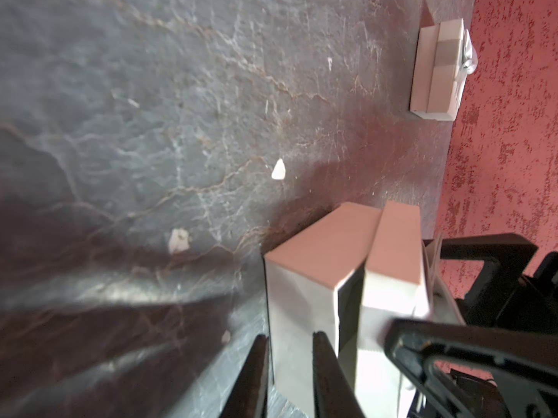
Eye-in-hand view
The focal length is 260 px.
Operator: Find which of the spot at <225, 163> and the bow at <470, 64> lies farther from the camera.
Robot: The bow at <470, 64>.
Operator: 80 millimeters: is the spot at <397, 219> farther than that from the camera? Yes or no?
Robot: Yes.
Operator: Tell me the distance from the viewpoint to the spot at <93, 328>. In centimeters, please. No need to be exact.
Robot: 6 centimeters.
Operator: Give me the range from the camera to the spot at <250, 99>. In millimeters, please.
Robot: 89 millimeters.
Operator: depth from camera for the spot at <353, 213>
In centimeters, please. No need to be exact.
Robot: 14 centimeters.
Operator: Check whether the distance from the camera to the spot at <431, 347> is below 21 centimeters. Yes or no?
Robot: Yes.
